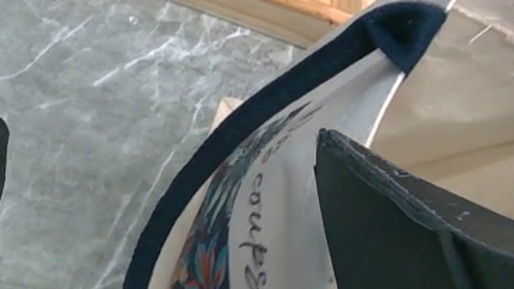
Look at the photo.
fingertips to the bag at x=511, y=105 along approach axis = 0.093 metres
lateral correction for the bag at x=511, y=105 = Right
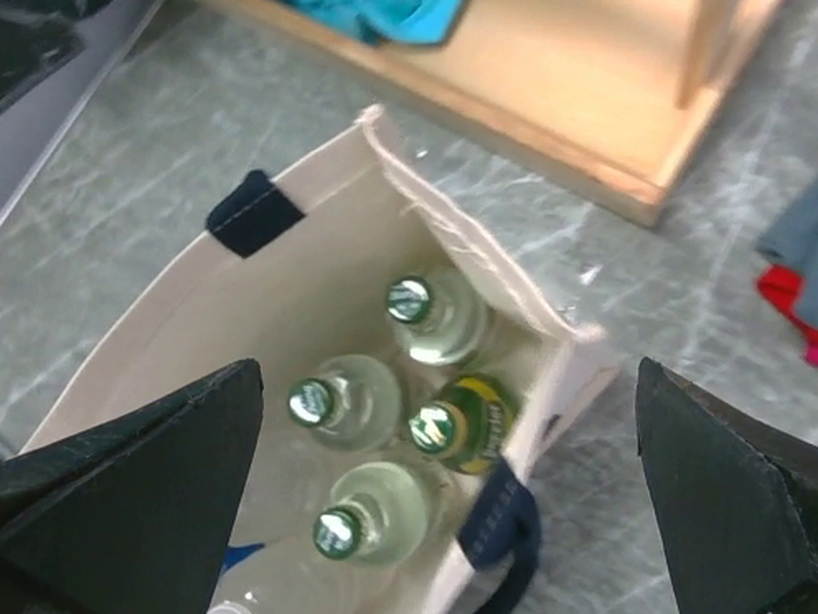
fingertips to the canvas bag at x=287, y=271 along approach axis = 0.145 metres
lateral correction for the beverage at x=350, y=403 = Left
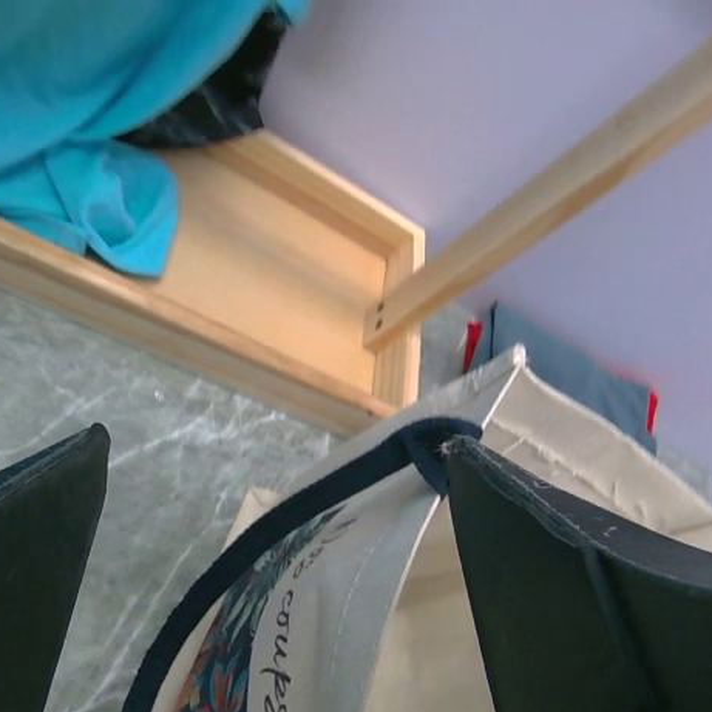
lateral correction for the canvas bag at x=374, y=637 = Right
